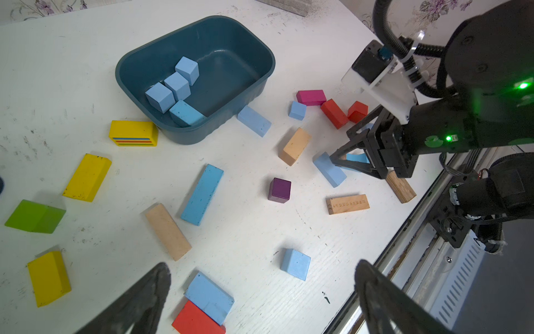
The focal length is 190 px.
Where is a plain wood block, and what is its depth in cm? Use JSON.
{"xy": [171, 237], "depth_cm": 25.6}
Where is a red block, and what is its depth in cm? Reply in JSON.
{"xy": [331, 109], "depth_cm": 40.2}
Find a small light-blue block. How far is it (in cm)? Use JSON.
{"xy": [204, 294], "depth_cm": 24.0}
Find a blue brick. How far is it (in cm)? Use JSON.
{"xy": [249, 117], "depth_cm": 35.2}
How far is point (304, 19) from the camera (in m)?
0.527
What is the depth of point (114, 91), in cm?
33.2
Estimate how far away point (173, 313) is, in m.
0.239
